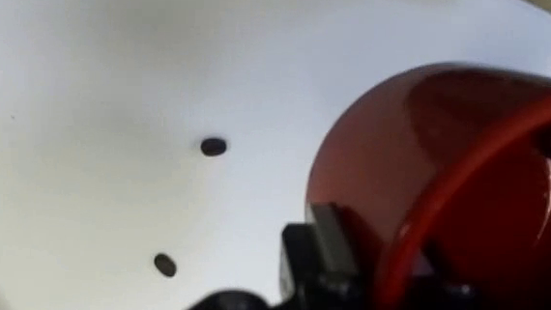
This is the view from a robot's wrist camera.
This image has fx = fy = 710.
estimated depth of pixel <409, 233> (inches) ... 5.0
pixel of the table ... <65, 64>
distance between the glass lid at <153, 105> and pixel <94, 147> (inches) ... Not in frame.
